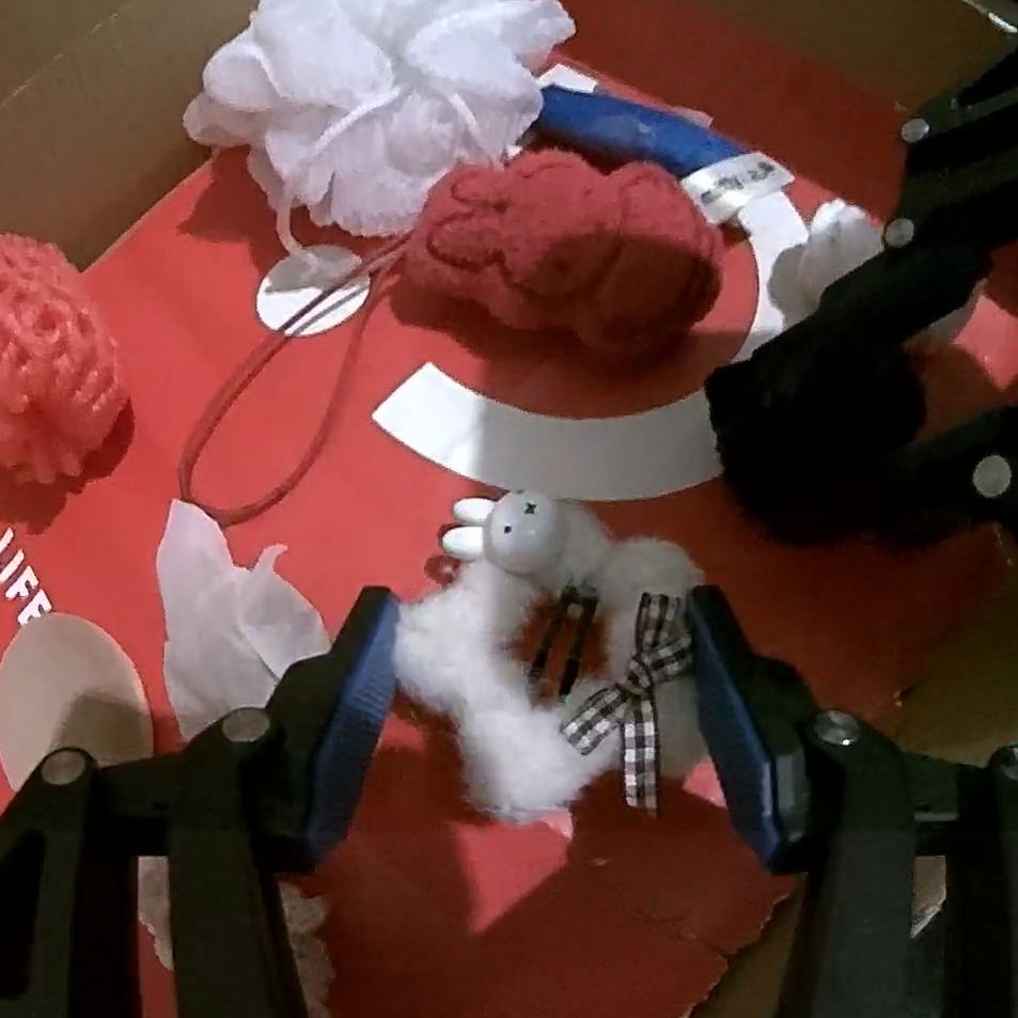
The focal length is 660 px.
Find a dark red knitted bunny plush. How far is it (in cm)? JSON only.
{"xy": [572, 251], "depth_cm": 13.0}
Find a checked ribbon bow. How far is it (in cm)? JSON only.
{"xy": [655, 644], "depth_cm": 10.2}
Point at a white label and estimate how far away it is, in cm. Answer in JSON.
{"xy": [738, 185], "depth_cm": 14.3}
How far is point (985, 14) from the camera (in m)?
0.112
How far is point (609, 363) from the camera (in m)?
0.150
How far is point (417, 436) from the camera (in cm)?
14.2
